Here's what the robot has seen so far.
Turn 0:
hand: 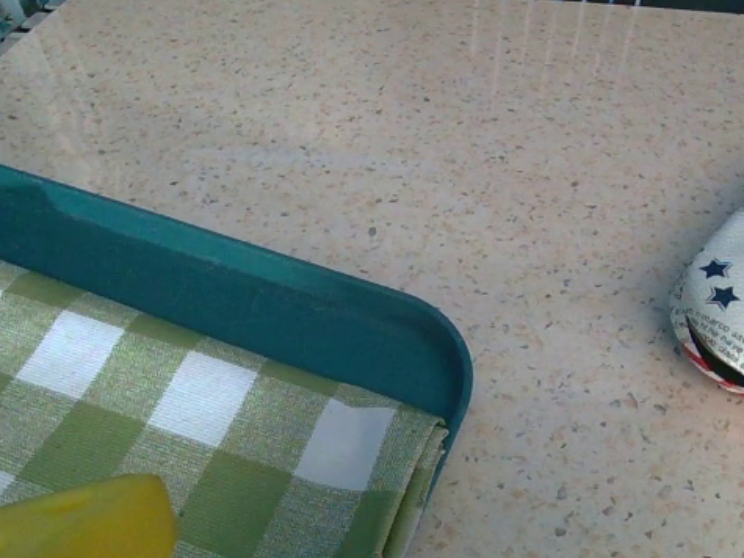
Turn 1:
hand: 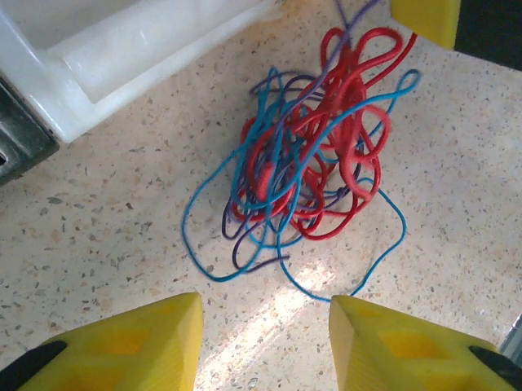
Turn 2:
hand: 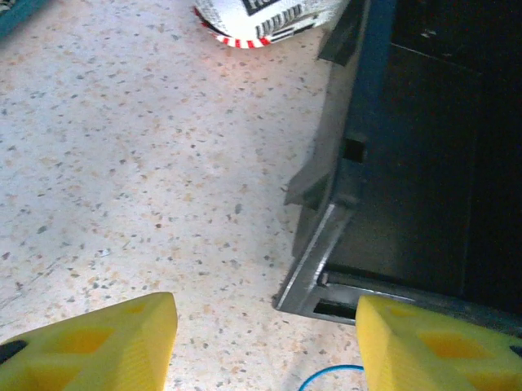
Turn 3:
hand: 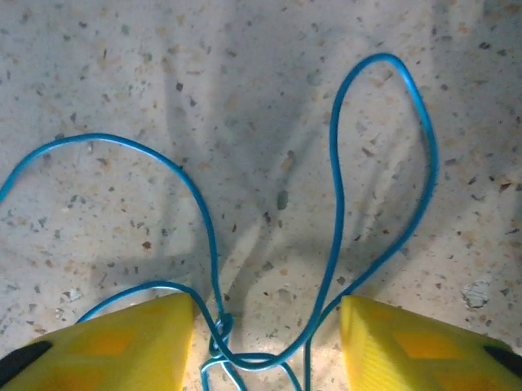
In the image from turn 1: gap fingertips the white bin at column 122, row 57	9.8 centimeters
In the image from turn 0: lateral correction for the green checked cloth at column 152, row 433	left
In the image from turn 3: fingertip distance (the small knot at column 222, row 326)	1.4 centimeters
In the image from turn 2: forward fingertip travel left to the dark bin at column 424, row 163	10.8 centimeters
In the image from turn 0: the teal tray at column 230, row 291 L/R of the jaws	left
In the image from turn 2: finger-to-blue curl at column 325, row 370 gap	8.9 centimeters
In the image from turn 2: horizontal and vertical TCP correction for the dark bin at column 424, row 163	9.3 centimeters to the right, 0.5 centimeters up
